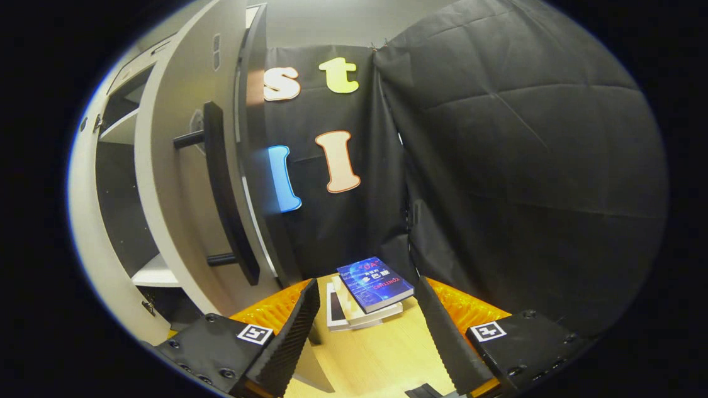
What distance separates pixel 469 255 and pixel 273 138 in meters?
0.94

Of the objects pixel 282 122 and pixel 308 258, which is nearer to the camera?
pixel 282 122

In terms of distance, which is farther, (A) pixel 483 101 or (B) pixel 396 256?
(B) pixel 396 256

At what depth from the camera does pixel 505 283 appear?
51.8 cm

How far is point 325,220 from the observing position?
0.86m

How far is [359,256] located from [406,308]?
1.489 feet

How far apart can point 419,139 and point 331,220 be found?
54.7cm

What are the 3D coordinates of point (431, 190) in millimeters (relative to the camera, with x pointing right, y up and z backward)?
(324, 39, -800)

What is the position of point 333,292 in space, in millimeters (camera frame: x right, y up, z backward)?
(-77, -364, -628)

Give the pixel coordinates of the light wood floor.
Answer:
(372, 363)

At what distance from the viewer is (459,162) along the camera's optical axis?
62.1 cm

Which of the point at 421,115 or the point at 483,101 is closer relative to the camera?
the point at 483,101

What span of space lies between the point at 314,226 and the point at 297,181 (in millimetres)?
226

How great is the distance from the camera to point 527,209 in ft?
1.39

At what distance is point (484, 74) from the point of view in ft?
1.34

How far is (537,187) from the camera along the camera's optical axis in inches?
14.94

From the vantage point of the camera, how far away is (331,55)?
826 mm

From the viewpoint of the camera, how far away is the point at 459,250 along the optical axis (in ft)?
2.39
